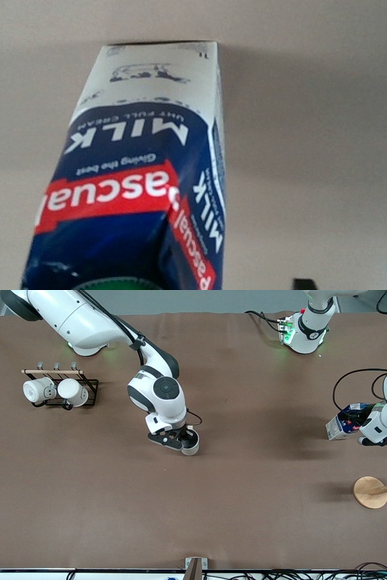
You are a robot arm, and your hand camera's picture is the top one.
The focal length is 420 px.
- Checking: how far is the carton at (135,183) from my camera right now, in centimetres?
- Around 12.7 centimetres.
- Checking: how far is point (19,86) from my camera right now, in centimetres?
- Around 29.7 centimetres.
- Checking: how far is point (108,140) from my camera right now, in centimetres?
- Around 15.0 centimetres.
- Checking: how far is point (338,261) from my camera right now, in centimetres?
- Around 36.7 centimetres.
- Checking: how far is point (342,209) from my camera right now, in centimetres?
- Around 33.6 centimetres.
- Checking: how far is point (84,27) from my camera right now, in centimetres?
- Around 27.2 centimetres.
